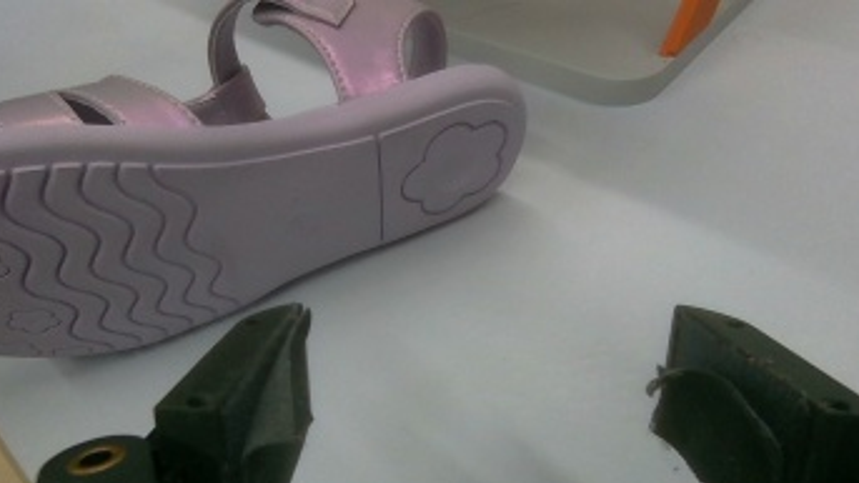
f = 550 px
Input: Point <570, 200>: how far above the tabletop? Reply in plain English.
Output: Measured up from the tabletop, point <570, 200> is at 0.0 in.
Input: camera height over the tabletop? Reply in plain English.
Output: The camera is 5.4 in above the tabletop.
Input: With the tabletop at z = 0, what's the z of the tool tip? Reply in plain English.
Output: The tool tip's height over the tabletop is 1.8 in.
